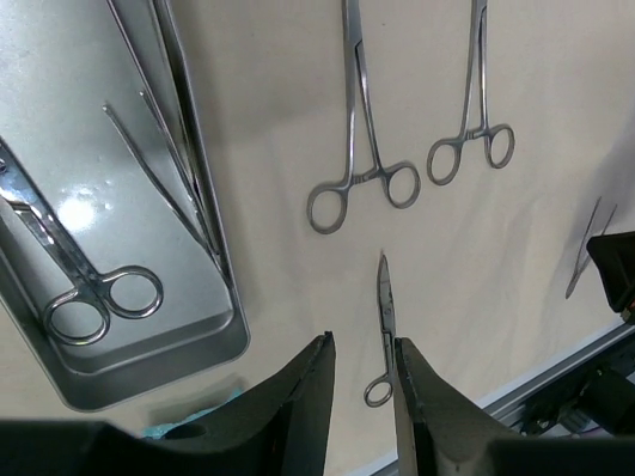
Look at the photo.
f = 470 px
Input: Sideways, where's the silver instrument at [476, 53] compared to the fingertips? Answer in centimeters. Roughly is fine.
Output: 6 centimeters to the right, roughly.
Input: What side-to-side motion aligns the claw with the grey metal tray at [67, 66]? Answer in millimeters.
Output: Should be 114 millimeters to the left.
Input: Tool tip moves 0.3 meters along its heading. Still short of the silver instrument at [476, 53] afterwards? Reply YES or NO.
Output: NO
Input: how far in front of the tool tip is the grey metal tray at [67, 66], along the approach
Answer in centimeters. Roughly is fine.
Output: 9 centimeters forward.
